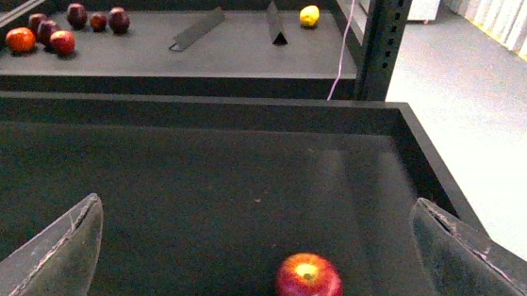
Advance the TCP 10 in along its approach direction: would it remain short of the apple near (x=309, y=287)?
No
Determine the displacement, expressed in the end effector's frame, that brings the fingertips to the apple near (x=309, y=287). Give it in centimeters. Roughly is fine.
right by 9, then down by 32, then forward by 21
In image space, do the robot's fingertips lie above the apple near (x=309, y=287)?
Yes
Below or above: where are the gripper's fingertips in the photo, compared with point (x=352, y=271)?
Above
